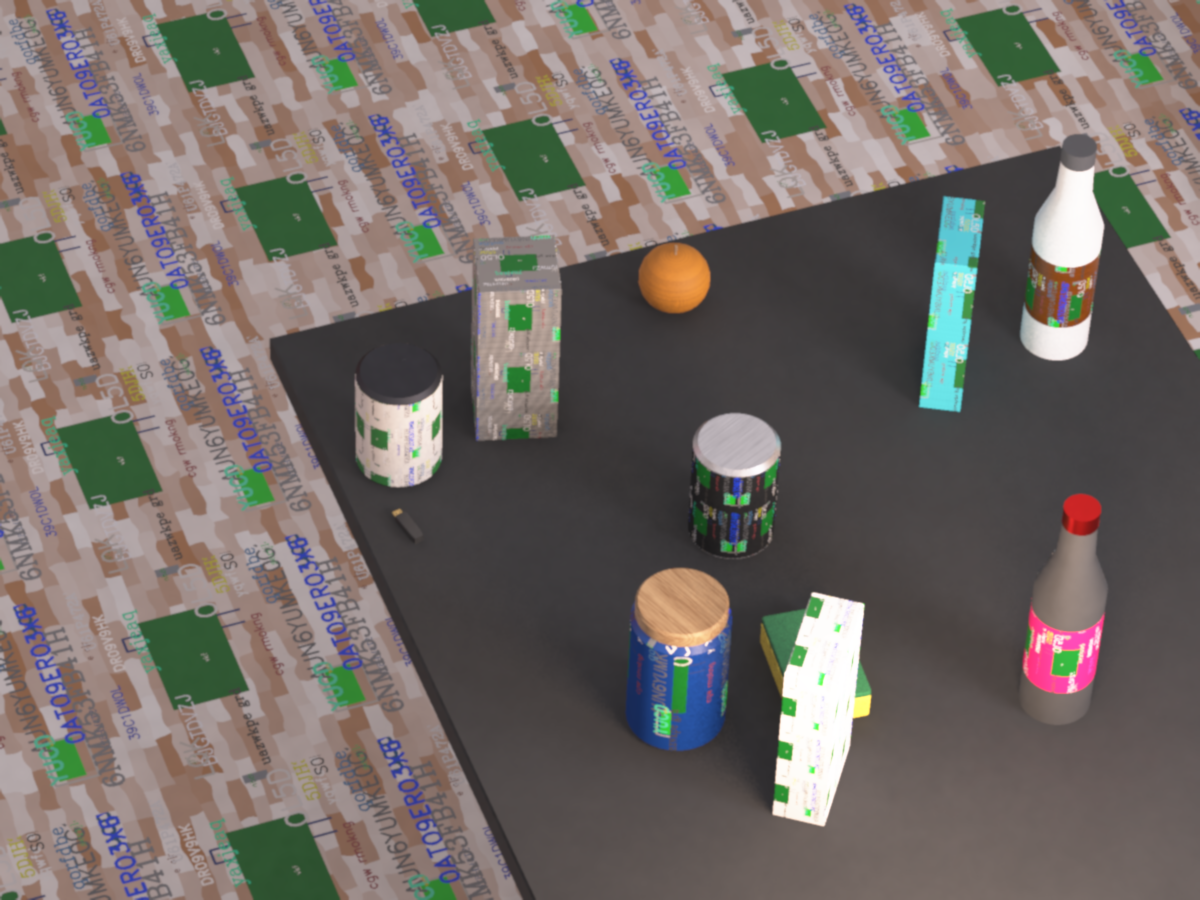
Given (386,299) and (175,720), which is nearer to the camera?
(175,720)

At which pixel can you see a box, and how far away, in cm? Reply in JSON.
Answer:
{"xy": [951, 303], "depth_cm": 415.8}

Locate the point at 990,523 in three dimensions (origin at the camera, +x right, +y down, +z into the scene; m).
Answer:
(0.336, 0.063, 4.159)

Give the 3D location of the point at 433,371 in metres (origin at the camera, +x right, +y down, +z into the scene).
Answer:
(-0.142, -0.067, 4.113)

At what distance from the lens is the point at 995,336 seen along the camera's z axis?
4.318 meters

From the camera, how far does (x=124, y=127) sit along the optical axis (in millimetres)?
5392

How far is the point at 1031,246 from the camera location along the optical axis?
4.245 metres

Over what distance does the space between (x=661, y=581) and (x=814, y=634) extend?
0.149 meters

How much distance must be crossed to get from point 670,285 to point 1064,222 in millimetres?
357

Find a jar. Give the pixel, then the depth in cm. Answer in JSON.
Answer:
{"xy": [678, 659], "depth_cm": 388.3}

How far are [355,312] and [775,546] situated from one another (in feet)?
3.826

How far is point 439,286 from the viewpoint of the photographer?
523.1 cm

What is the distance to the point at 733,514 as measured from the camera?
4076mm

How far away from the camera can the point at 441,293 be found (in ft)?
17.137

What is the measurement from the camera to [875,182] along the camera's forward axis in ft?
17.602

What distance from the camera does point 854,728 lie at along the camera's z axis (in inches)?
157.25

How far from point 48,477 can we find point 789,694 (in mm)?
1410

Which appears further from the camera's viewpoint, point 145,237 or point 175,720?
point 145,237

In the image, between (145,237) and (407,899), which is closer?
(407,899)
